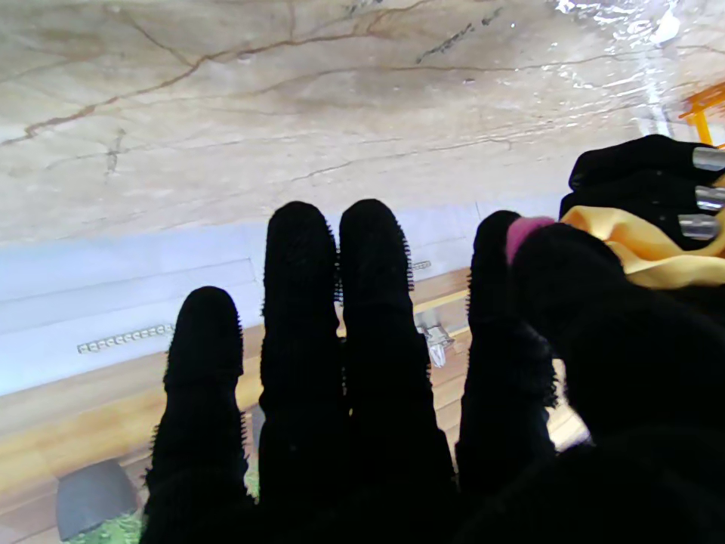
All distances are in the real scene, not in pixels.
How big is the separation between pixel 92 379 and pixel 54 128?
272mm

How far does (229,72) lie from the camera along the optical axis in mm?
178

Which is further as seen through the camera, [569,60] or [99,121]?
[569,60]

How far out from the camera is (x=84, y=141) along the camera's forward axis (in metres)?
0.210

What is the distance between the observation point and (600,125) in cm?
37.8

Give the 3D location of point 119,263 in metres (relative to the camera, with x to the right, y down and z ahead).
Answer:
(-0.234, -0.008, 0.411)

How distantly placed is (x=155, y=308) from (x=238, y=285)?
0.086 metres

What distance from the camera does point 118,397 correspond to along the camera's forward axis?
393mm

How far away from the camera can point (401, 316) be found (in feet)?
0.329

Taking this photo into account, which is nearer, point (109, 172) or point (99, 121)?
point (99, 121)

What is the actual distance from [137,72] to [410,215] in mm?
478

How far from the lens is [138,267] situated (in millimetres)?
420

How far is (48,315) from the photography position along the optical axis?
0.375m

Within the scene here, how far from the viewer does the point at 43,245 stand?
0.375 meters

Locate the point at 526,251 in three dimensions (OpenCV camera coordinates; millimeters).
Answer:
(36, -4, 88)

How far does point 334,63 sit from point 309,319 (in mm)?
137

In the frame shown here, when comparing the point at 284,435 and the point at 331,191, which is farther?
the point at 331,191
